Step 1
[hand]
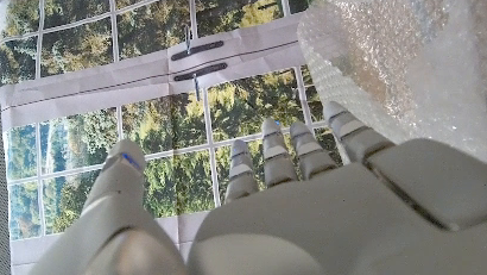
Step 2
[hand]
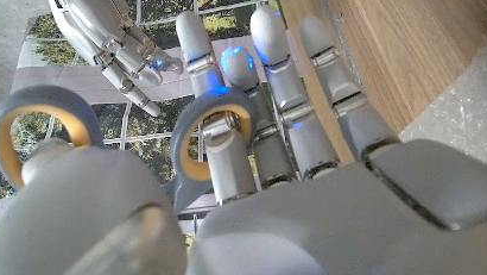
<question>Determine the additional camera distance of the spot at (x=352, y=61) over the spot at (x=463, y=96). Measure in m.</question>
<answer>0.191 metres.</answer>
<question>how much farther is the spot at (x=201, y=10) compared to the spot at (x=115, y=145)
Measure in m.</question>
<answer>0.165 metres.</answer>
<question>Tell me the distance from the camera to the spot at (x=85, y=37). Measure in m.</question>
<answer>0.292 metres.</answer>
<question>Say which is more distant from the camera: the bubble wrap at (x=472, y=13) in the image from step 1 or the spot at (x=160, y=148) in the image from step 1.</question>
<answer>The spot at (x=160, y=148) in the image from step 1.</answer>
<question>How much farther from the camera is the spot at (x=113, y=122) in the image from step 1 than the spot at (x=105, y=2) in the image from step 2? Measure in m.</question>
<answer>0.269 metres.</answer>
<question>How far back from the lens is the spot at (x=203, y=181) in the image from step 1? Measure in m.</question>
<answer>0.536 metres.</answer>
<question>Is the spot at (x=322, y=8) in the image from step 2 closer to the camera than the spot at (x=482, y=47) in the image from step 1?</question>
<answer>No.</answer>
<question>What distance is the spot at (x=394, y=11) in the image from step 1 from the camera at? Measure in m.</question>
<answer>0.278 metres.</answer>
